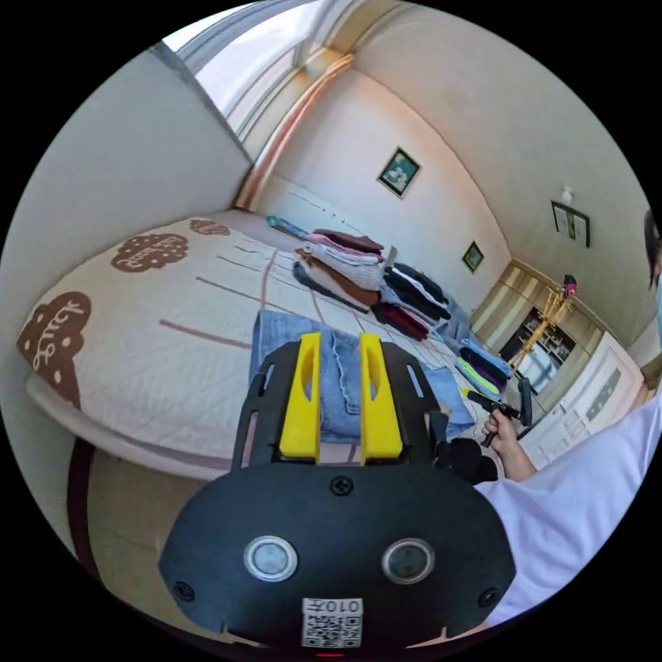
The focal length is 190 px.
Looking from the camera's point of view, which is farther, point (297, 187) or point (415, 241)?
point (415, 241)

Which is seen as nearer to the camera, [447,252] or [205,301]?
[205,301]

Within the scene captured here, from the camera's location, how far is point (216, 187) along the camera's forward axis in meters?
1.072

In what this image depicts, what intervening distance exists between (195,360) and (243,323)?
6.13 inches

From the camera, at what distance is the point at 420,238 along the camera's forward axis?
2805mm

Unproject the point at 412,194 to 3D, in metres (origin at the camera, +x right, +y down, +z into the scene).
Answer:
(1.225, -2.201, 2.339)

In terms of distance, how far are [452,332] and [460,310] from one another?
61.6cm

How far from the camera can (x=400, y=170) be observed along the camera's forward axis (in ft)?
6.869

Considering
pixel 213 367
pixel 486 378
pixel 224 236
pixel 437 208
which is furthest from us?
pixel 437 208

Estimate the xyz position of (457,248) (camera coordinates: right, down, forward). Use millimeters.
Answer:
(2400, -1715, 3043)

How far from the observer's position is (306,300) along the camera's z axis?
28.01 inches

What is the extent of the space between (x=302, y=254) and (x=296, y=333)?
61.6 centimetres

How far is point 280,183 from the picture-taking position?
1919 millimetres

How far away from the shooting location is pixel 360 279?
2.753 ft

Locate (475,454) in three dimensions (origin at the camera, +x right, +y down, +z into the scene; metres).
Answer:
(0.527, 0.431, 0.519)

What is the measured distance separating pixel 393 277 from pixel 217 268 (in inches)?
34.88

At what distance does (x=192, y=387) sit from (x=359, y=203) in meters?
2.909

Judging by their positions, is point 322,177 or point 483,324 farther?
point 483,324

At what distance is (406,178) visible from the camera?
2.173 m

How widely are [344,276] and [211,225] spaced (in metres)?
0.802

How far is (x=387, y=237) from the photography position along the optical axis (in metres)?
2.700

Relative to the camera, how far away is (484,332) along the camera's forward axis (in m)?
3.896

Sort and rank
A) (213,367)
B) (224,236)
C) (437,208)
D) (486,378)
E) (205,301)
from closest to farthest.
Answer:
(213,367) < (205,301) < (224,236) < (486,378) < (437,208)
